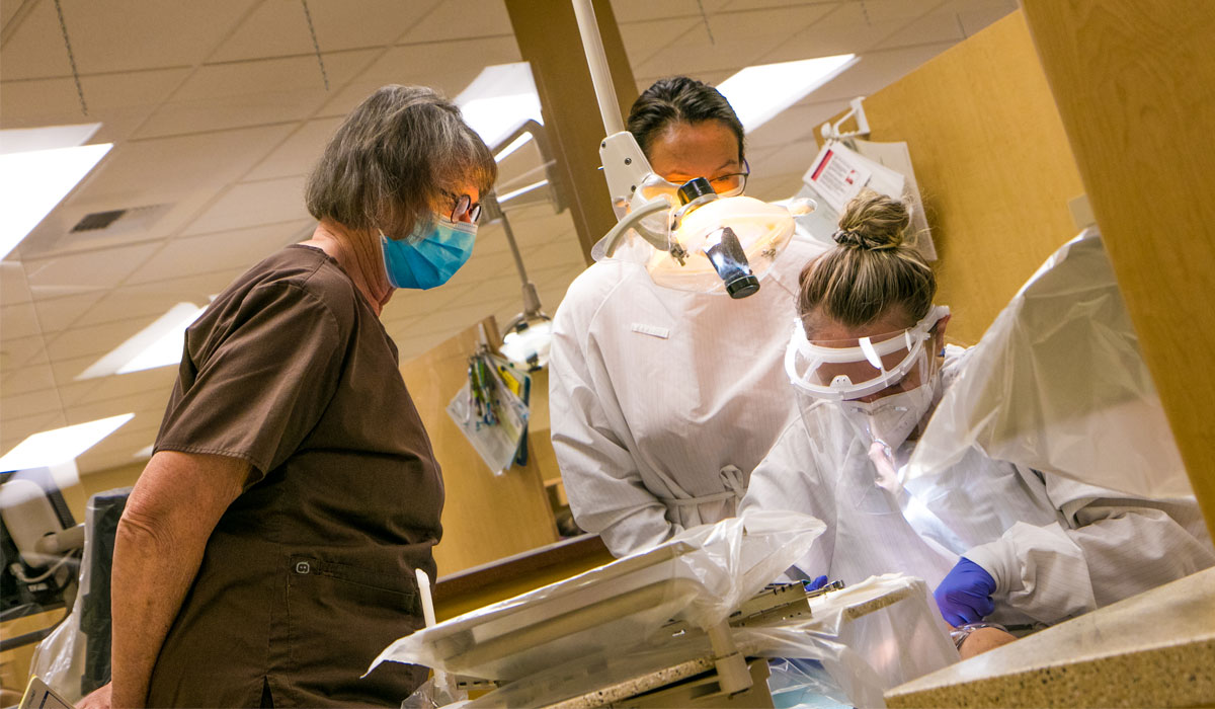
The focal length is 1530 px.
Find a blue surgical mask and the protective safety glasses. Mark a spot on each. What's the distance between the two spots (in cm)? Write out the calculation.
Blue surgical mask: pixel (427, 253), depth ≈ 166.9 cm
Protective safety glasses: pixel (862, 362), depth ≈ 168.3 cm
Offset in the image plane ≈ 49.0 cm
Depth offset = 168.3 - 166.9 = 1.4 cm
Straight-line distance = sqrt(offset in the image plane^2 + depth offset^2) = sqrt(49.0^2 + 1.4^2) = 49.0 cm
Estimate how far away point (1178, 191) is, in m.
1.212
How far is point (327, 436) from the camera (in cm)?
149.4
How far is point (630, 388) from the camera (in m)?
2.010
